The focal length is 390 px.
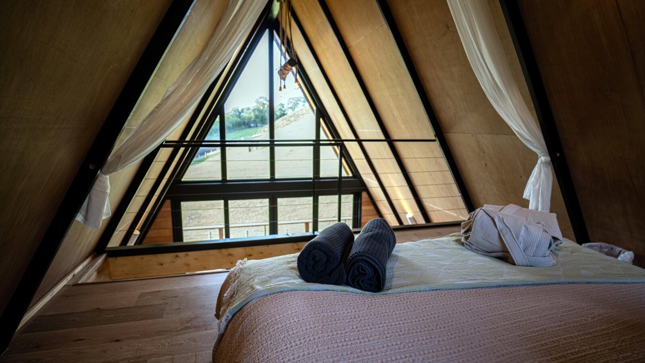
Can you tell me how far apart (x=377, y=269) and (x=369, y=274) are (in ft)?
0.11

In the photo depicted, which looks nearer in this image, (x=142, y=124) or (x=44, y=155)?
(x=44, y=155)

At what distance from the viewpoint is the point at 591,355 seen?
102cm

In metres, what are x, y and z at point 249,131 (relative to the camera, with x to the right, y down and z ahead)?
(-1.13, -0.78, 6.01)

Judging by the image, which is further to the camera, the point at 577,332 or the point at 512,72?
the point at 512,72

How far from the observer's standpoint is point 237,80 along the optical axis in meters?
5.73

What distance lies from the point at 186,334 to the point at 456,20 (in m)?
2.28

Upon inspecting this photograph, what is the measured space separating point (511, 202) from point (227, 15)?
2569 millimetres

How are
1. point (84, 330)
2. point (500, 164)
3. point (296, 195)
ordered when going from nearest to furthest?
point (84, 330)
point (500, 164)
point (296, 195)

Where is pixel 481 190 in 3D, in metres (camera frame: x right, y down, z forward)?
(1.43, 0.08, 3.47)

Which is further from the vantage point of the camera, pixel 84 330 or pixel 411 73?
pixel 411 73

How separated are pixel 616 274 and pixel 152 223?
5740mm

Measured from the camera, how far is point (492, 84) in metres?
2.38

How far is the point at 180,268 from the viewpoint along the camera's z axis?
121 inches

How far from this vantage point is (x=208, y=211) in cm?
615

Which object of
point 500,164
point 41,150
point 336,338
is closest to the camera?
point 336,338

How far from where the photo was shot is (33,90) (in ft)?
4.05

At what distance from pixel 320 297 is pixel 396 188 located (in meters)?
3.89

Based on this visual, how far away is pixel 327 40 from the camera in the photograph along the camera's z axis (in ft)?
13.8

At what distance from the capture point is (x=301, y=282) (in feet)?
4.54

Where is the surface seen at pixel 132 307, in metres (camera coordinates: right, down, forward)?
(-1.07, 0.71, 2.17)

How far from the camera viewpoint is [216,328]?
6.45ft

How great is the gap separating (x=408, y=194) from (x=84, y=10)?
3.96 m
